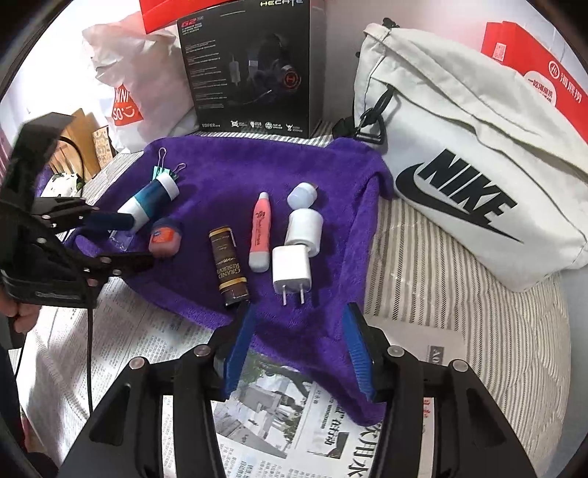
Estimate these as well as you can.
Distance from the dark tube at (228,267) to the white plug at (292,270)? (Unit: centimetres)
About 5.7 cm.
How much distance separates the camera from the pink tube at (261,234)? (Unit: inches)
About 7.6 in from the camera.
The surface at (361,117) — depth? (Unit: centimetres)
Estimated at 18.4 cm.
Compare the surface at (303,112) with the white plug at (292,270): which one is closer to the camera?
The nearer one is the white plug at (292,270).
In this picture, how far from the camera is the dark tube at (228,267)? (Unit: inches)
The dark tube at (228,267) sits about 7.0 in away.
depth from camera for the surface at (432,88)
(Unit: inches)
About 5.7 in.
